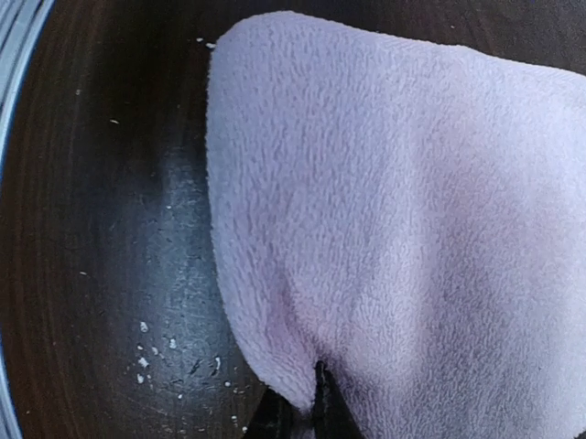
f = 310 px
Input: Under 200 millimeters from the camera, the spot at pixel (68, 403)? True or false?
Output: True
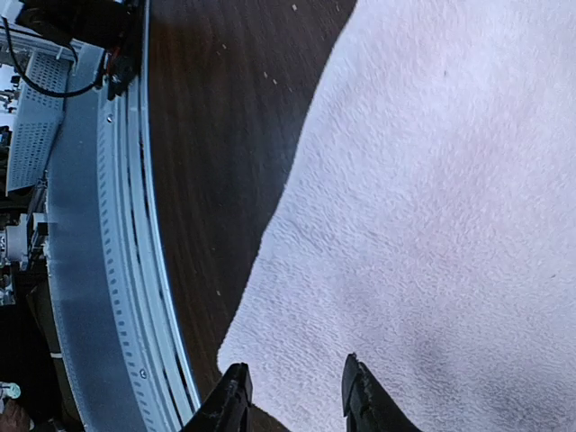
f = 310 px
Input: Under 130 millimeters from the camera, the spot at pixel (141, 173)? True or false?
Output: False
